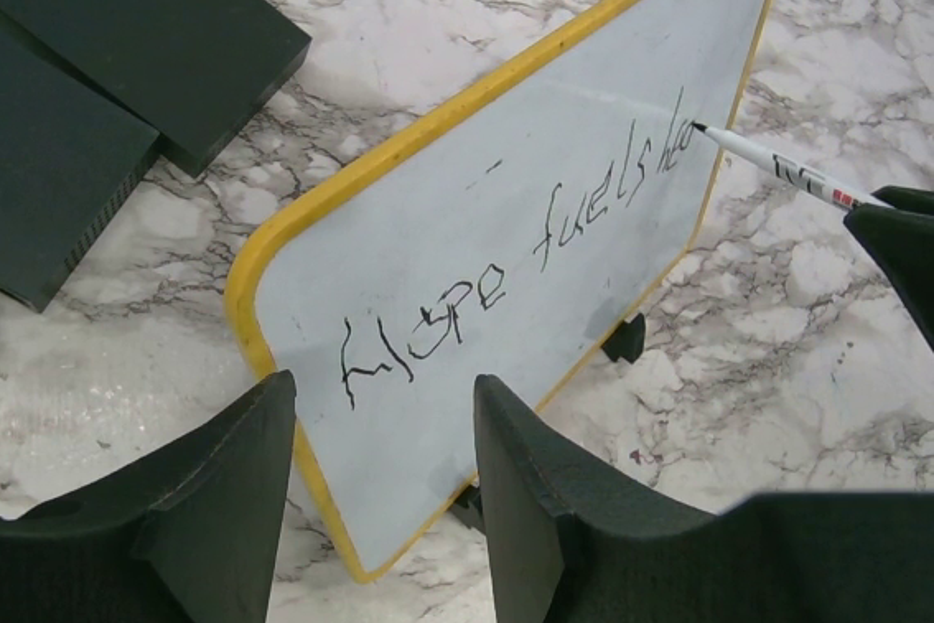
Would a sideways shift to the camera's right take the gripper toward or away from the marker @ [804, 177]? toward
If only the gripper can be moved, which way, left or right, should it go in the camera image to line up with the marker @ [804, 177]? right
